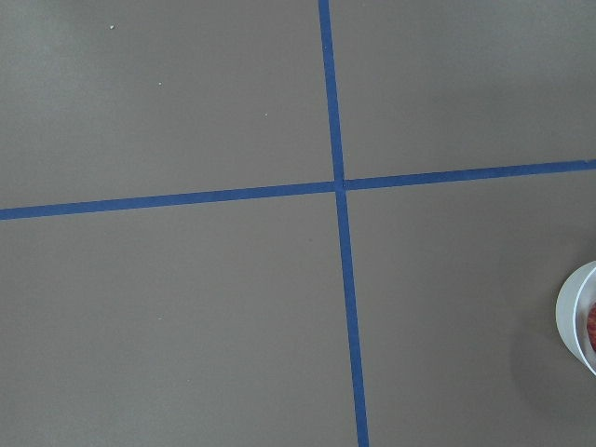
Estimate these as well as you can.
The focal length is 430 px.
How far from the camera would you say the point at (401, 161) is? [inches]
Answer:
15.9
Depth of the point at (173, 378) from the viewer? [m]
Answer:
0.396
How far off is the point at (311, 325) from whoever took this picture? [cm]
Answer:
39.8
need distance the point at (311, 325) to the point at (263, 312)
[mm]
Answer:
46
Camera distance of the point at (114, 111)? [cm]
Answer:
40.6
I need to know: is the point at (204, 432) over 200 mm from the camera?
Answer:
Yes.
